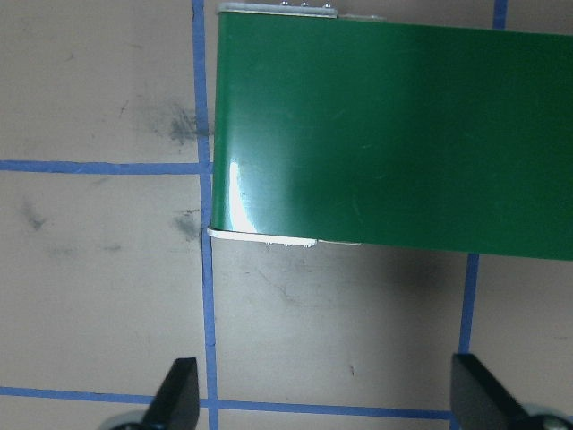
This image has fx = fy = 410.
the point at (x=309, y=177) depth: 0.29 meters
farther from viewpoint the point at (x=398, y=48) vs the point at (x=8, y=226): The point at (x=8, y=226)
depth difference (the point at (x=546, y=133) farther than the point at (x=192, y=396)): 0.14 meters
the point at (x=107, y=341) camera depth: 0.41 meters
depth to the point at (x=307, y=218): 0.30 meters
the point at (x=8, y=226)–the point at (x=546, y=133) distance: 0.46 meters
